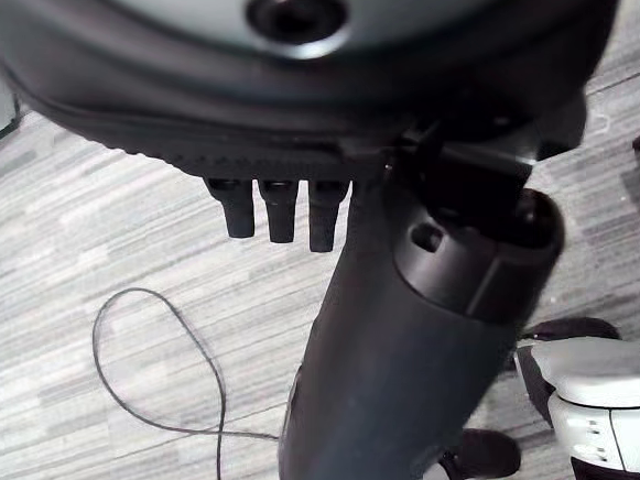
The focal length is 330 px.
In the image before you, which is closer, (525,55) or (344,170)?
(525,55)

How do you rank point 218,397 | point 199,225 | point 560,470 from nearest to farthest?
point 560,470 < point 218,397 < point 199,225

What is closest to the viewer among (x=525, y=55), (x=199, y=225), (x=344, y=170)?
(x=525, y=55)

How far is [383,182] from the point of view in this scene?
7.1cm

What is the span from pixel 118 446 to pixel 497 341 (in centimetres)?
89.0

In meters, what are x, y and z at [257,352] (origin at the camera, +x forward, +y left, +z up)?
(0.661, 0.126, -0.227)

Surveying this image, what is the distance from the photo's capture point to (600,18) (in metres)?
0.041

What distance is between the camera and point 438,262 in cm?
6.1

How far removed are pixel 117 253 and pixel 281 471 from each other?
789 millimetres

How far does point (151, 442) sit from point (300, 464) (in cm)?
74.6

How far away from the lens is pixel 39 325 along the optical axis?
31.53 inches

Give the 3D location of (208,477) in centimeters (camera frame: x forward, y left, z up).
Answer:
(64.2, 21.8, -46.5)

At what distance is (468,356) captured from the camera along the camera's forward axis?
6.9 centimetres

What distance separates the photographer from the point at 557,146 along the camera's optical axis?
0.061 m

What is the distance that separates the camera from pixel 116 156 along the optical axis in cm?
82.4

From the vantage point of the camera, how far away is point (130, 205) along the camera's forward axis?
31.13 inches

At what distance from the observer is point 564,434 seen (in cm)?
27.9

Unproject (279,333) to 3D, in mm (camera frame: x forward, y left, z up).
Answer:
(658, 82, -186)

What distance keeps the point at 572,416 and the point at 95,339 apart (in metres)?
0.874

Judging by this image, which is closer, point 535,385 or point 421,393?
point 421,393

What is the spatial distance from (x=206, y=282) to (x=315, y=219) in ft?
2.068
